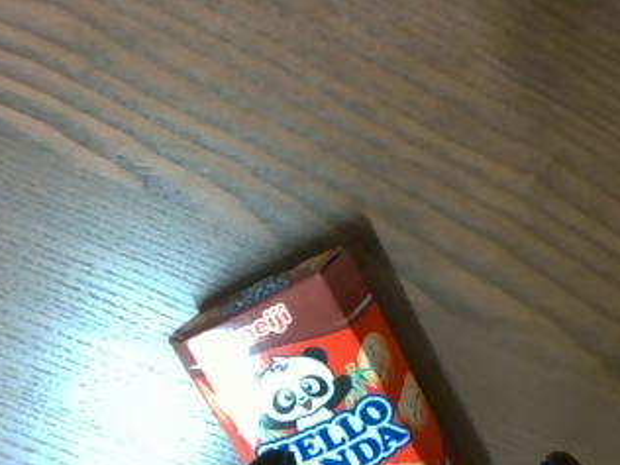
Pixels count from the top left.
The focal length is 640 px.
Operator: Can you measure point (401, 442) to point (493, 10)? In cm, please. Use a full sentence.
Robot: The distance separating point (401, 442) and point (493, 10) is roughly 17.8 cm.
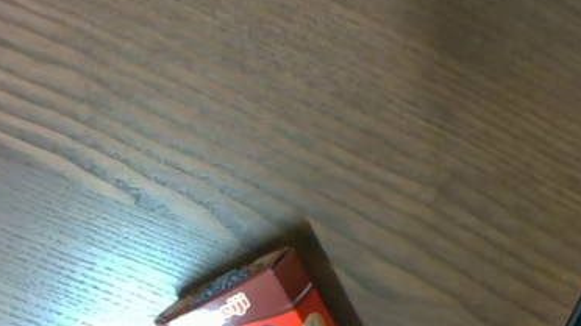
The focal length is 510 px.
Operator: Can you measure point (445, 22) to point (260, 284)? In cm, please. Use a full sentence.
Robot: The distance separating point (445, 22) and point (260, 284) is roughly 17.1 cm.
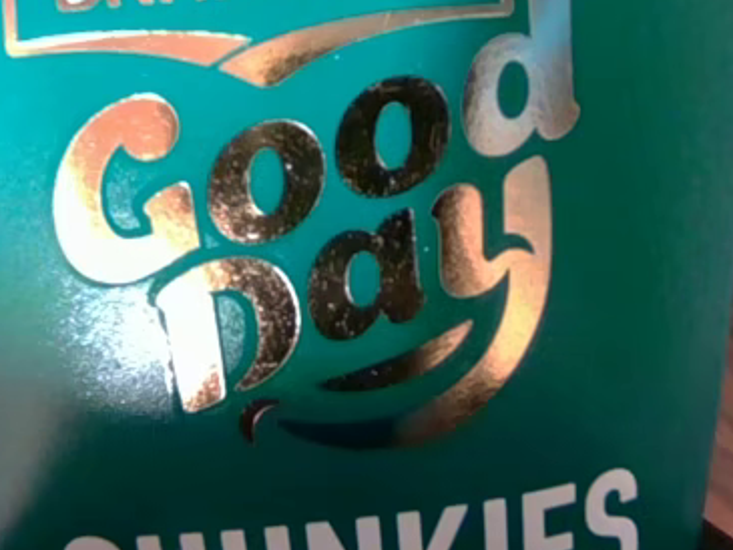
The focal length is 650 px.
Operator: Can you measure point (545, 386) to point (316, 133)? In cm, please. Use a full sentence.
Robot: The distance separating point (545, 386) and point (316, 133) is roughly 3.1 cm.
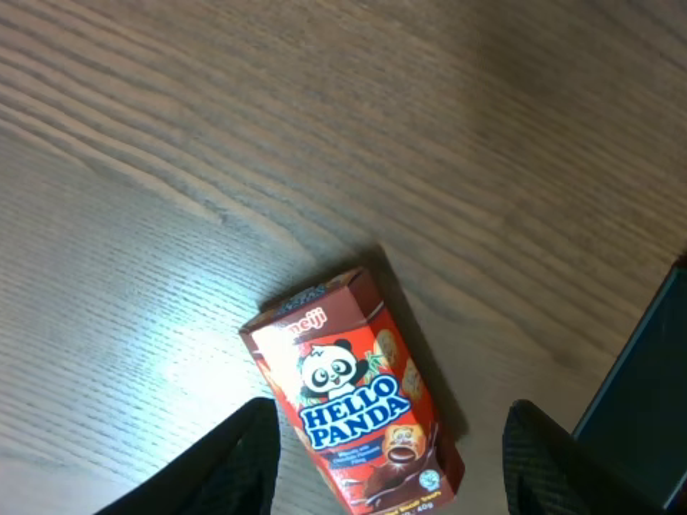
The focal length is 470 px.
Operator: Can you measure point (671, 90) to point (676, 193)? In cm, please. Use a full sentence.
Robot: The distance separating point (671, 90) and point (676, 193) is roughly 6.1 cm.
